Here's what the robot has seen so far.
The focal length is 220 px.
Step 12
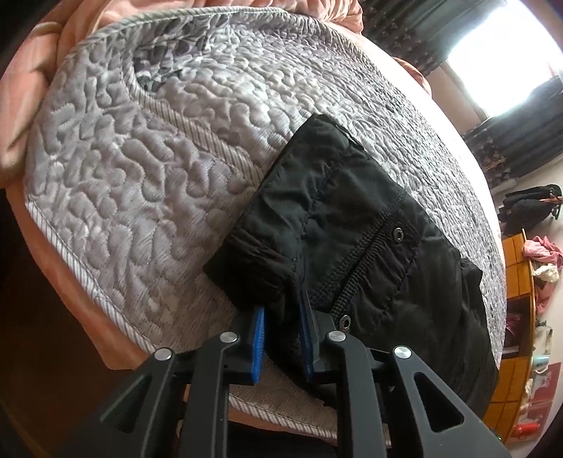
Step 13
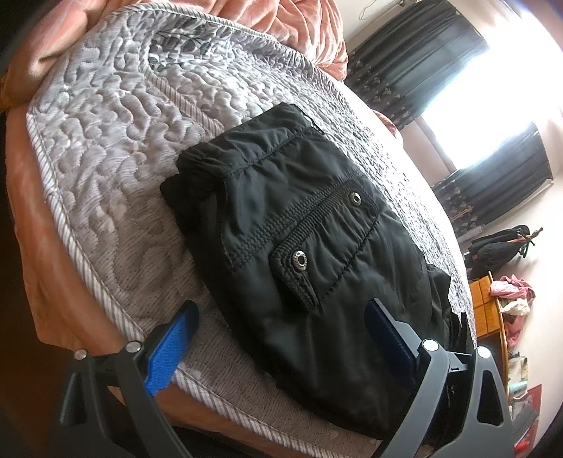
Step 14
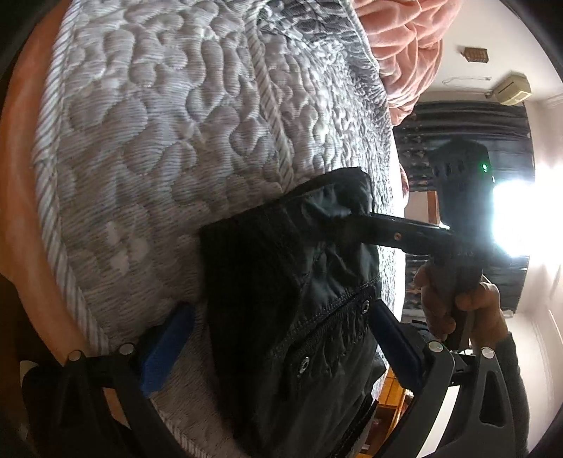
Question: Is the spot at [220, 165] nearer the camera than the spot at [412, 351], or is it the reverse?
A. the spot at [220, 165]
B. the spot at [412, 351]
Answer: B

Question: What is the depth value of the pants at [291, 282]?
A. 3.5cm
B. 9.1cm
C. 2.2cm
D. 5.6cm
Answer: B

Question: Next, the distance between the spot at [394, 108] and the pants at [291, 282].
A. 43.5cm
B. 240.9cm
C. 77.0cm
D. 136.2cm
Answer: D

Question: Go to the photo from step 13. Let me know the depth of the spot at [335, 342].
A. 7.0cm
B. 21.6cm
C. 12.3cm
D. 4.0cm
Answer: C

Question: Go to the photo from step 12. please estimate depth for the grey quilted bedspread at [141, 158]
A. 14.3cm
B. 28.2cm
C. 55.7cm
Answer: A

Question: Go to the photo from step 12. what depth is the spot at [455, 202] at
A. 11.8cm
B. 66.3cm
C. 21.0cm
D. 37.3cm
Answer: D

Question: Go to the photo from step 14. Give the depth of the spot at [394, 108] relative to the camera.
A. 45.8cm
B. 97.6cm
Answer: B

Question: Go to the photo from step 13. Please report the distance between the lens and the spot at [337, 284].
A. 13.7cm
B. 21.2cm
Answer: A

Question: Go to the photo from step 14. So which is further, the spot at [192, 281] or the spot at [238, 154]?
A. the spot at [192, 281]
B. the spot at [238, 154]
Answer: B

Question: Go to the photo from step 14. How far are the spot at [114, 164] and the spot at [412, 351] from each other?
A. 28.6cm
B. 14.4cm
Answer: B

